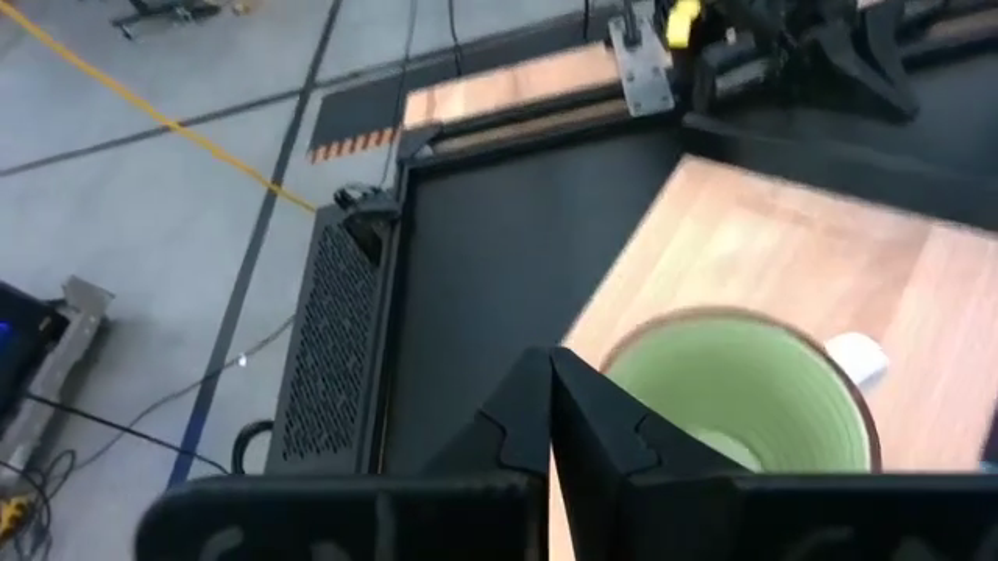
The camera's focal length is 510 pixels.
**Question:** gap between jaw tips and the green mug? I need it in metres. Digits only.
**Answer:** 0.125

